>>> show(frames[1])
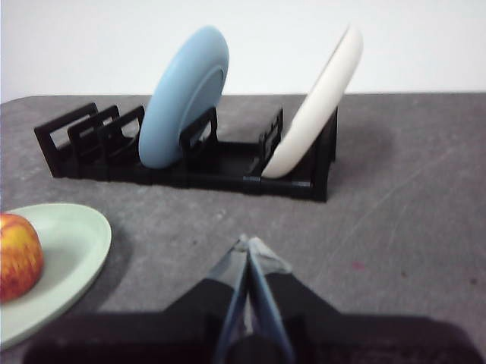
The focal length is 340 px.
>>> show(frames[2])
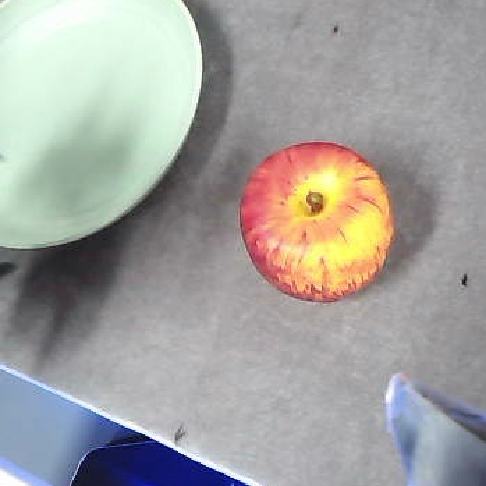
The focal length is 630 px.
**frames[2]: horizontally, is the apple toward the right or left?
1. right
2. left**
1. right

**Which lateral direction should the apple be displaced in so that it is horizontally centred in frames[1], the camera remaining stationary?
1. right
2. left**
1. right

